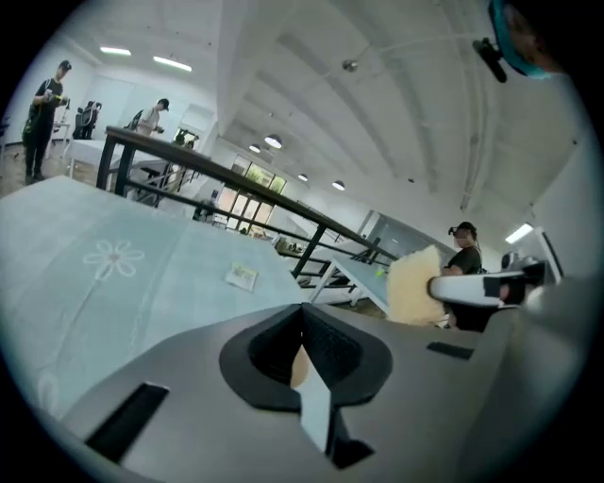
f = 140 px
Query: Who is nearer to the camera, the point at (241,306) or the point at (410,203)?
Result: point at (241,306)
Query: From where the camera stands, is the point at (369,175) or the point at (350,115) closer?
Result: point at (350,115)
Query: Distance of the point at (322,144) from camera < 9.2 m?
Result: yep
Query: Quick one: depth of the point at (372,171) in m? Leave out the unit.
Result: 4.97
